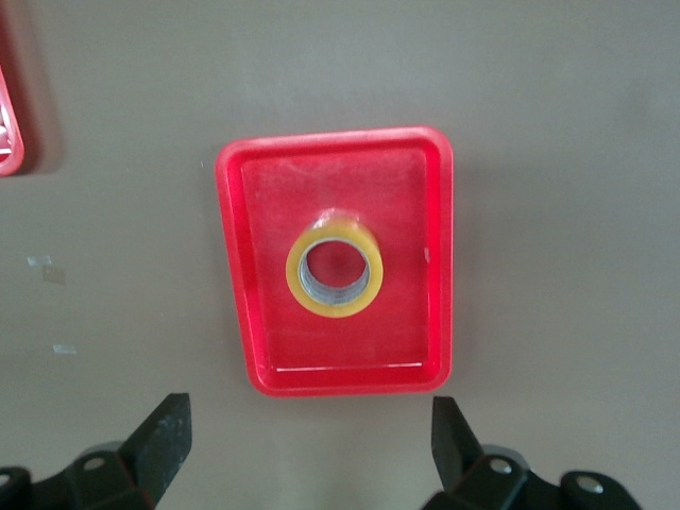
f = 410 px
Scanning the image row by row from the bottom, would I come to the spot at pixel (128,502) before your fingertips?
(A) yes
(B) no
A
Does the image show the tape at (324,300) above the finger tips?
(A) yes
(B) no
A
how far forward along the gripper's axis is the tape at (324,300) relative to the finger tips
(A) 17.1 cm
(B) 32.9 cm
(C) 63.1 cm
B
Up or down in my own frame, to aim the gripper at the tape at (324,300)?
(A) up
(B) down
B
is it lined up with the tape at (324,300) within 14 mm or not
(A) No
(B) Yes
A
